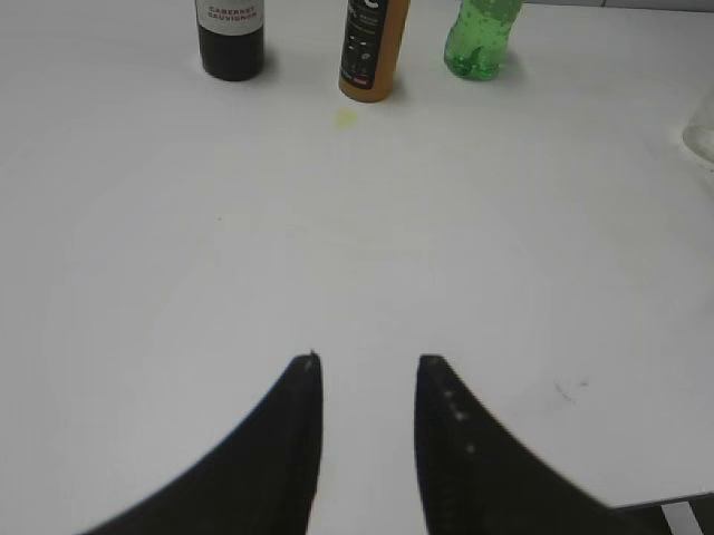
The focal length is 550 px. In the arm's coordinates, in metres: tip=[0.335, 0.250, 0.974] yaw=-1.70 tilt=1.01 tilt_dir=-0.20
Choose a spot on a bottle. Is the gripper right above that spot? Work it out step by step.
Bottle: at (375, 21)
Where the gripper would land: below the image
Error right in the image ≈ 0.021 m
Error up in the image ≈ 0.379 m
Image right, in the arm's axes = (cos(yaw), sin(yaw)) = (cos(-1.70), sin(-1.70)) = (-0.129, -0.992)
Image up, in the arm's axes = (-sin(yaw), cos(yaw)) = (0.992, -0.129)
Move = error right × image right + error up × image up = 0.021 × (-0.129, -0.992) + 0.379 × (0.992, -0.129) = (0.373, -0.070) m
New position = tip + move = (0.335, 0.250) + (0.373, -0.070) = (0.708, 0.180) m
Length of the move = √(0.373² + (-0.070)²) = 0.380 m
Lined up (within 0.02 m)? 0.380 ≥ 0.02, so no
